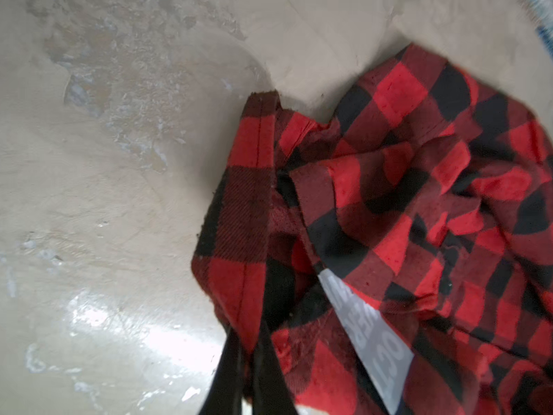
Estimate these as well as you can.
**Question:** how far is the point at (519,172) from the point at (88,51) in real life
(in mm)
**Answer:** ~361 mm

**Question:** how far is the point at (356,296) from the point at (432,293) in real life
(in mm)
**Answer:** ~81 mm

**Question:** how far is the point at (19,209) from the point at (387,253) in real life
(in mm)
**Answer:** ~247 mm

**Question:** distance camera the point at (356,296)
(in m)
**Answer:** It's roughly 0.189 m from the lens.

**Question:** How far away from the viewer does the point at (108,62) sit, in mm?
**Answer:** 131 mm or so.

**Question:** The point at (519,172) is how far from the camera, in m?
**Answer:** About 0.242 m.

